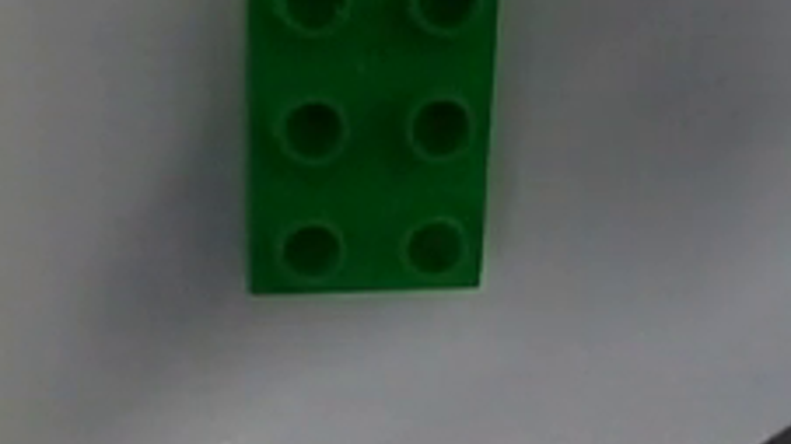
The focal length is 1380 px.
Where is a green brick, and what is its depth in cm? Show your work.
Position in the image: (376, 40)
Edge pixels: (246, 40), (495, 40)
Size in the image = 495 − 246 = 249 px
True size ≈ 3.1 cm
Depth = focal length × true size ÷ size in the image = 1380 × 3.1 ÷ 249 = 17.2 cm
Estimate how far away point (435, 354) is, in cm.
19.9
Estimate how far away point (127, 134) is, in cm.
17.9
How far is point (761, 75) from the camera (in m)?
0.189
